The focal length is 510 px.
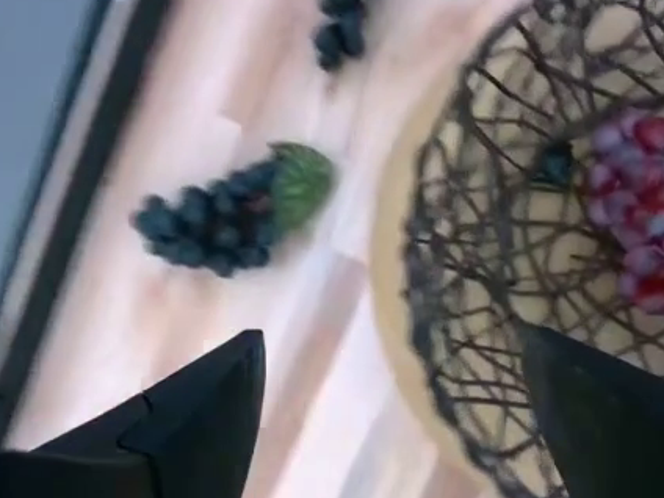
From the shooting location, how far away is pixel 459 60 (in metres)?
0.349

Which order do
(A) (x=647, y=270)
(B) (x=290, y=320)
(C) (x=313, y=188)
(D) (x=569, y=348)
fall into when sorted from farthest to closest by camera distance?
(B) (x=290, y=320)
(C) (x=313, y=188)
(A) (x=647, y=270)
(D) (x=569, y=348)

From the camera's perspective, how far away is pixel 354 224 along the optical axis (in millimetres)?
365

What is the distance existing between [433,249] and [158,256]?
0.207 m

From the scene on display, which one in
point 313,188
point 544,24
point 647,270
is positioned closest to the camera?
point 544,24

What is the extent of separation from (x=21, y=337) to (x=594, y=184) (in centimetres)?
44.1

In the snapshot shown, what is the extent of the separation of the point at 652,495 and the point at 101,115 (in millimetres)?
424

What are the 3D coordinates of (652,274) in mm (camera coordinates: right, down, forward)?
(176, 14, 272)

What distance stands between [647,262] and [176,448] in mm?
279

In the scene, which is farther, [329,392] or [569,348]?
[329,392]

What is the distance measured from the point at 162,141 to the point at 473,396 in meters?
0.295

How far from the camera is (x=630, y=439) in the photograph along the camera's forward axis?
7.0 cm

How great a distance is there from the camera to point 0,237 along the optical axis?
146.7 cm

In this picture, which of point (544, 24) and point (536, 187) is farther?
point (536, 187)

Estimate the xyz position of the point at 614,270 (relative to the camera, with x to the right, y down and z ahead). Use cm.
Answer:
(18.0, 1.3, 31.6)

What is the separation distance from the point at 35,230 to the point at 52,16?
4.285 feet

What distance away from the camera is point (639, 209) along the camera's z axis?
0.272 metres

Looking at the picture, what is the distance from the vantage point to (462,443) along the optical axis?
0.786ft

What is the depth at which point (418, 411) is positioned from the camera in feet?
1.155

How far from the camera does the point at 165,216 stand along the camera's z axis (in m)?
0.345

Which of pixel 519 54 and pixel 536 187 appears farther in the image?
pixel 536 187

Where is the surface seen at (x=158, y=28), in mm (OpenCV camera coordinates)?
(-134, -171, 400)

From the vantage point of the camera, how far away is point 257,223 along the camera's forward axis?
1.113 feet
